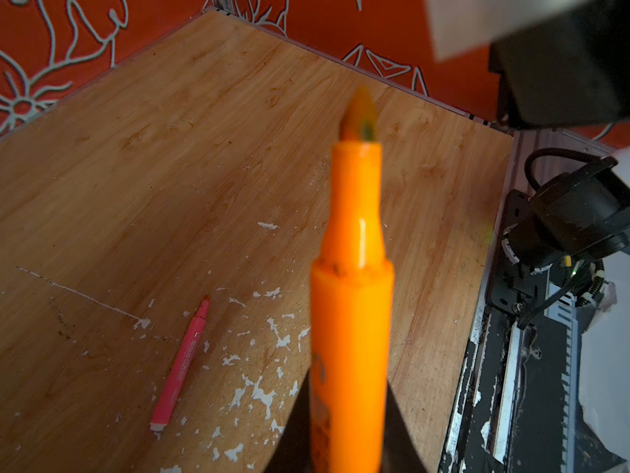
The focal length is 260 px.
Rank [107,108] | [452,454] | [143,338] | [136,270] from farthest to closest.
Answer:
[107,108] > [136,270] > [143,338] > [452,454]

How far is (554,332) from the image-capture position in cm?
31.3

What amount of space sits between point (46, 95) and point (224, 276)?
456mm

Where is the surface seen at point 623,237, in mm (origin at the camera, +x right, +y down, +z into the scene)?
(303, 1, 232)

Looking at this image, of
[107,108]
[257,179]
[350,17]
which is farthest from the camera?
[350,17]

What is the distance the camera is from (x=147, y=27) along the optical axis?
1.852ft

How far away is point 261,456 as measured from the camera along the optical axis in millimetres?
270

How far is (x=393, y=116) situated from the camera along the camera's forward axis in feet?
1.570

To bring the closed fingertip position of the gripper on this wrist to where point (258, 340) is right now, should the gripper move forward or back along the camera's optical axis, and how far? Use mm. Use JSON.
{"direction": "forward", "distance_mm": 220}

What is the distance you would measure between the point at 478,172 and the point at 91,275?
0.569m

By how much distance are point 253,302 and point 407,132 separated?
14.59 inches

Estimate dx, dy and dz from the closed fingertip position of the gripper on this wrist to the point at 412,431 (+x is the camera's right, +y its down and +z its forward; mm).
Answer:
(94, 143, 179)

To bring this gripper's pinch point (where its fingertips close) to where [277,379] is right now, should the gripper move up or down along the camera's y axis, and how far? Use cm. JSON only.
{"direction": "down", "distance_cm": 9.7}

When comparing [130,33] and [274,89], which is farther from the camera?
[130,33]

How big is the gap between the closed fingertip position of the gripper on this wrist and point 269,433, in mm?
234

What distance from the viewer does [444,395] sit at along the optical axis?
0.288 meters

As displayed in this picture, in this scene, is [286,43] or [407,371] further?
[286,43]

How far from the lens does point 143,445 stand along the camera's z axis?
0.906 feet

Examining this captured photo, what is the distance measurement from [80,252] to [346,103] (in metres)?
0.452

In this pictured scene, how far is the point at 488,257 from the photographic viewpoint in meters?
0.359

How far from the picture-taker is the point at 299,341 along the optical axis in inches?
12.35

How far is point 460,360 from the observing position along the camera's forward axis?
0.302 meters

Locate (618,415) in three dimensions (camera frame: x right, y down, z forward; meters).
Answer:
(0.344, 0.191, 0.274)

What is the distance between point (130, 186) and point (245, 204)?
16.5cm

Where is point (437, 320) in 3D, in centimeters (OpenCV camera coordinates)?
(15.5, 9.8, 32.2)

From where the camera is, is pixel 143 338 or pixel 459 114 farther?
pixel 459 114

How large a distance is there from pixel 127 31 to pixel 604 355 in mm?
917
